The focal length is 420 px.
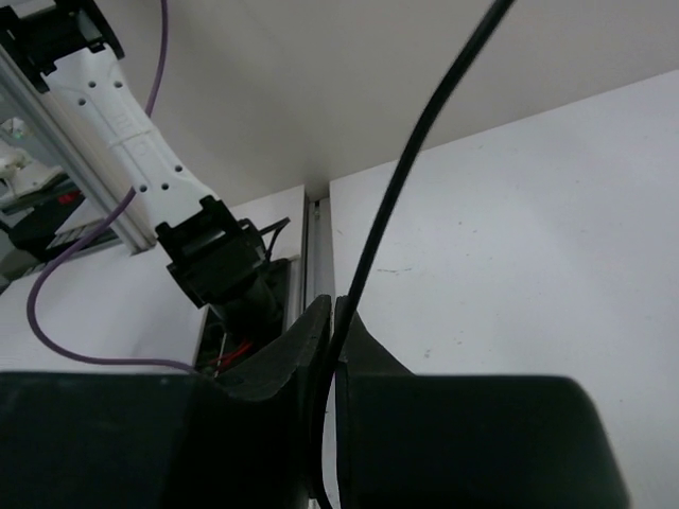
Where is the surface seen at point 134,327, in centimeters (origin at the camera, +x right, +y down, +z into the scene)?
(-28.3, 10.0, 54.5)

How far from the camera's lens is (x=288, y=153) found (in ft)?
2.145

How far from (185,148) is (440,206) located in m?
0.397

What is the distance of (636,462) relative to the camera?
25.9 cm

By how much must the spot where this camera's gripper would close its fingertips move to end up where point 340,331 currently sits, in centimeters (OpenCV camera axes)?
(0.4, 0.1, -4.4)

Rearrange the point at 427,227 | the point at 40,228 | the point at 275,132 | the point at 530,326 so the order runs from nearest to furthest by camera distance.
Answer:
the point at 530,326, the point at 427,227, the point at 275,132, the point at 40,228

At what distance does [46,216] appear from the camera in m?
1.525

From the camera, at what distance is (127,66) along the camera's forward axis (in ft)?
1.823

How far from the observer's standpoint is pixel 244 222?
15.72 inches

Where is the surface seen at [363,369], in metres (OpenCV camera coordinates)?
(0.003, 0.023, 0.081)

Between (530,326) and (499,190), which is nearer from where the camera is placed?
(530,326)

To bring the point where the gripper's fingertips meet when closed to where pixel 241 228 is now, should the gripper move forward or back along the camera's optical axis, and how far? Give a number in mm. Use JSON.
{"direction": "forward", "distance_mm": 239}

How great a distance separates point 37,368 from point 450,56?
0.702 meters

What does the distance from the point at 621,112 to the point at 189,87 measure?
1.971ft

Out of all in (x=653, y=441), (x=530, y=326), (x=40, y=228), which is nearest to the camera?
(x=653, y=441)

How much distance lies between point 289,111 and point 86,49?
280 millimetres

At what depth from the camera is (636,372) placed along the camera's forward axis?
30.1 cm

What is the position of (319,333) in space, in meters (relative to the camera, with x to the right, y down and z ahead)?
(-0.007, 0.020, 0.104)

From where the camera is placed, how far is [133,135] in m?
0.376

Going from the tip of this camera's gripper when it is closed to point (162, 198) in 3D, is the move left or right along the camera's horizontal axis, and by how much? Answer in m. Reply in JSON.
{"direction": "left", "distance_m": 0.161}

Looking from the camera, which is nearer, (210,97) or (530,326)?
(530,326)

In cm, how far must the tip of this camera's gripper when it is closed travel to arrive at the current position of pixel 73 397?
11.8

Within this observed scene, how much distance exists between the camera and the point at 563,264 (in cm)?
39.9

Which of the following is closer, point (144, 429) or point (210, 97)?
point (144, 429)

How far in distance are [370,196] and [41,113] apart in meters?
0.450

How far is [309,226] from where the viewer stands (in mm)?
628

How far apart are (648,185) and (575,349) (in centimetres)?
23.8
